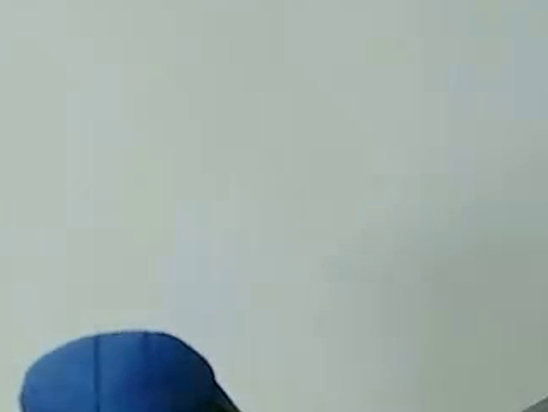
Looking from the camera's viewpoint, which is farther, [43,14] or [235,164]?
[235,164]

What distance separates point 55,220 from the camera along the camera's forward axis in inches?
17.73

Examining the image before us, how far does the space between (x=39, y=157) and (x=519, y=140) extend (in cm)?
29.4

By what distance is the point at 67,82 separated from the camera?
430 mm

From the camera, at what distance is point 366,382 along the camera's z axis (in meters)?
0.528

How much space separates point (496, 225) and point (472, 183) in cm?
3.5

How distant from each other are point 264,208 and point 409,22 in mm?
136

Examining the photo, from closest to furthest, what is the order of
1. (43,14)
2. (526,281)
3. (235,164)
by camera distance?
(43,14) → (235,164) → (526,281)

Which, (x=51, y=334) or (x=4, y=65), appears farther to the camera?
(x=51, y=334)

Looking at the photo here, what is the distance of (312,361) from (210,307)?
8.3 centimetres

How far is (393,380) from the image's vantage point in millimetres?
531

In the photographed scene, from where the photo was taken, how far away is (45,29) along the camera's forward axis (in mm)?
420

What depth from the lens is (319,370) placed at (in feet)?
1.705

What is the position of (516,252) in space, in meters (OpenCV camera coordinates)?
(0.161, 0.032, 0.522)

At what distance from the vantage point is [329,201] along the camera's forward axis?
487mm

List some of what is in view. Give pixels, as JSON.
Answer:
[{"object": "blue shirt", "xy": [113, 387]}]

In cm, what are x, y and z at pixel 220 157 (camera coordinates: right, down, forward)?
(-3.2, -2.9, 46.3)

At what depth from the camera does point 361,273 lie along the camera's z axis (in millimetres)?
505
